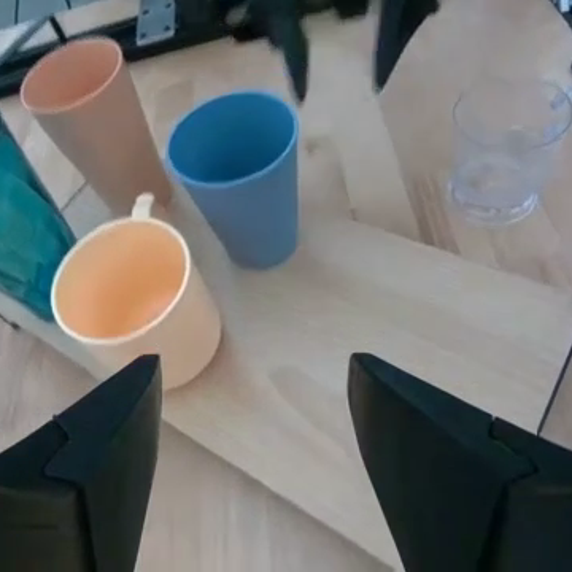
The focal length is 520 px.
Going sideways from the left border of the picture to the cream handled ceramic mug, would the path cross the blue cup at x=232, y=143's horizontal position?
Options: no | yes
no
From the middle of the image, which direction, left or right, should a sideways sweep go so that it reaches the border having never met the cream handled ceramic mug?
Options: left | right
right
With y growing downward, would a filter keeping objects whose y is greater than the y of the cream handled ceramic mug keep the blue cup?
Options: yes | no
no
